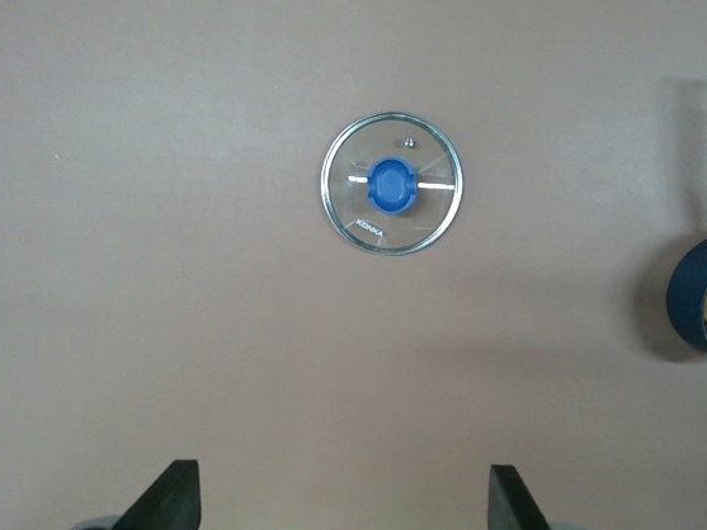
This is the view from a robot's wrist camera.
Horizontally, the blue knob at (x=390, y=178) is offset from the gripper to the right.
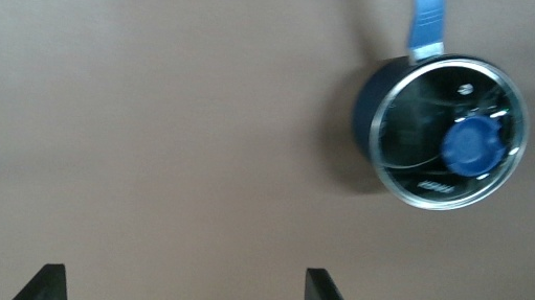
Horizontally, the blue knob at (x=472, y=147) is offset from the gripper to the right.
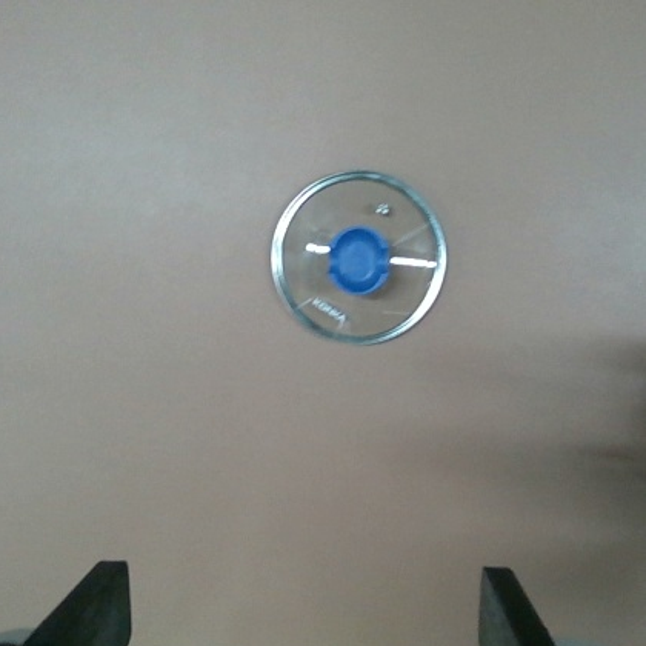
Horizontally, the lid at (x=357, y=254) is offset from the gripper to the right.
